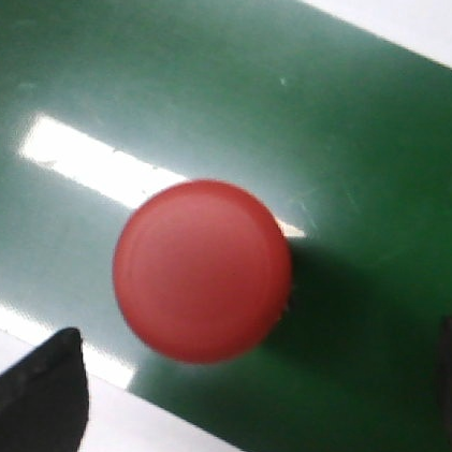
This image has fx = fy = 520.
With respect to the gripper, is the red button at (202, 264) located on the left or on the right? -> To bring the tool in line with the red button at (202, 264), nudge it left.
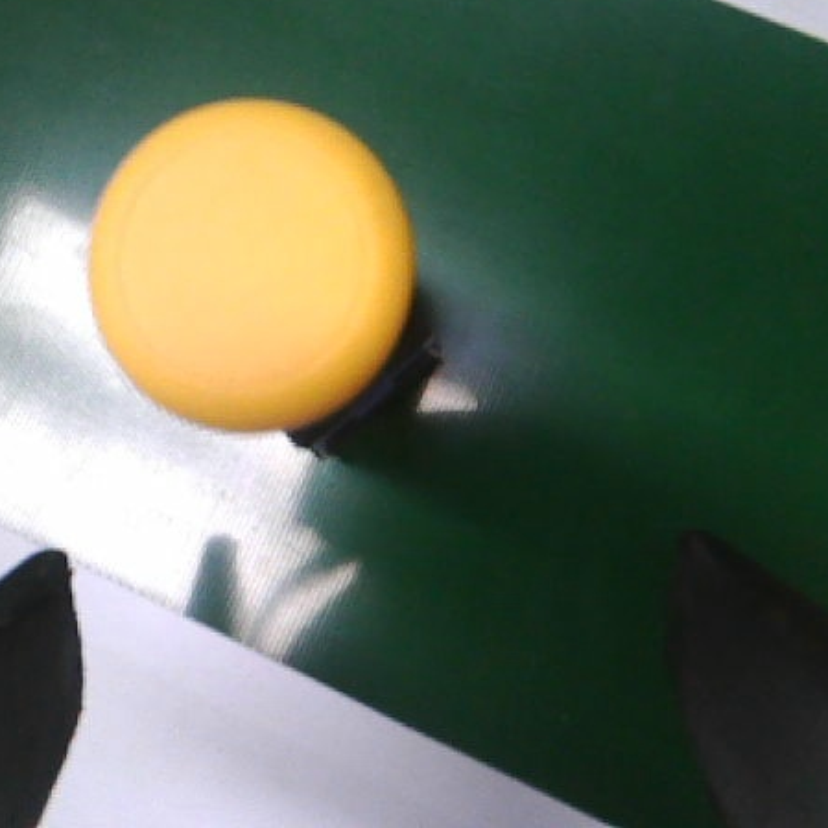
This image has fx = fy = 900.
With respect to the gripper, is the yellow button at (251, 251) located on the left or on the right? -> To bring the tool in line with the yellow button at (251, 251), nudge it left.
